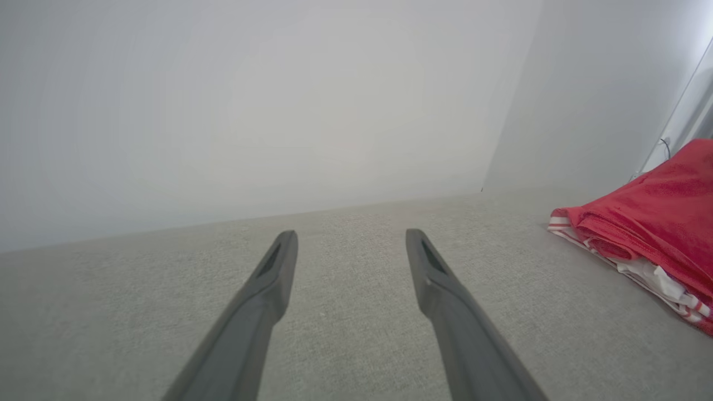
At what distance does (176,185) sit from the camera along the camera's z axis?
1.452 feet

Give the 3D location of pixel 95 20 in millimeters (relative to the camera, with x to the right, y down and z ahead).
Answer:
(-317, -212, 314)

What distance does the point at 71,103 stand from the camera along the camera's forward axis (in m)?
0.345

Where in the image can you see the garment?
[657,223]

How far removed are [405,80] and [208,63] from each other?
0.333 meters

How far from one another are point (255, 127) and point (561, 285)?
1.496ft

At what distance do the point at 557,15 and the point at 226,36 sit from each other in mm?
677

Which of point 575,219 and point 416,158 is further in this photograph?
point 416,158

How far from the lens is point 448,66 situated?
0.535 m

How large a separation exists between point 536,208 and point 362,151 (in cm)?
31.1

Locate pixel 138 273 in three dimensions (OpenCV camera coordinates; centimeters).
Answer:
(-20.8, 7.7, 25.7)

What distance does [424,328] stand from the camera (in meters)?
0.211

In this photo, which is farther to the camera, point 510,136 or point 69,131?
point 510,136

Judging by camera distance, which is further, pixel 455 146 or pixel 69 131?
pixel 455 146

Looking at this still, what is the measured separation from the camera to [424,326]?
0.213 metres

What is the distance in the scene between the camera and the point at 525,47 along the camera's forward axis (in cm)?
58.3

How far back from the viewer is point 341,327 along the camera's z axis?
21.0 centimetres

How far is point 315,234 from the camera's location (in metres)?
0.316
